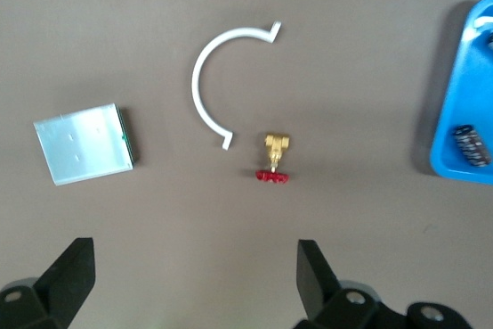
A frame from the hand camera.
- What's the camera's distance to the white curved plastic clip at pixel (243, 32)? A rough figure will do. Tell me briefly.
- Close to 492mm.
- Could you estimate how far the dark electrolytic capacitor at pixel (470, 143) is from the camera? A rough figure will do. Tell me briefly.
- I'd estimate 502mm.
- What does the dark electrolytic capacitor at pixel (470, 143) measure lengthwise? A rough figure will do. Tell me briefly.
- Maybe 68mm.
